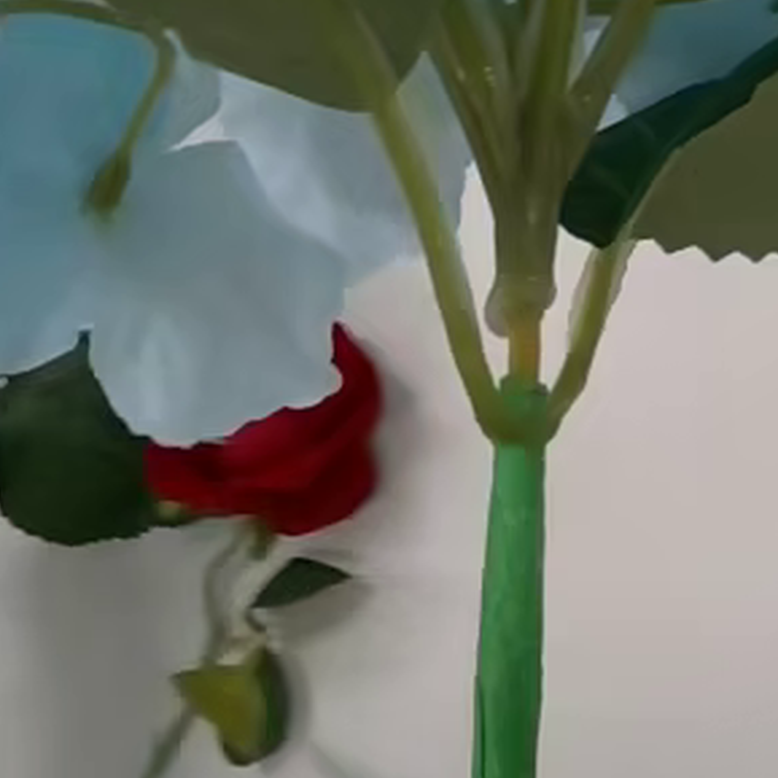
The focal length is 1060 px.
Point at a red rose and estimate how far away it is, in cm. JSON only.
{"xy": [313, 467], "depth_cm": 39.8}
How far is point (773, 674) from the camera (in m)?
0.346
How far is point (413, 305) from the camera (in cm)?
42.9
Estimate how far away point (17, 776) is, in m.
0.495
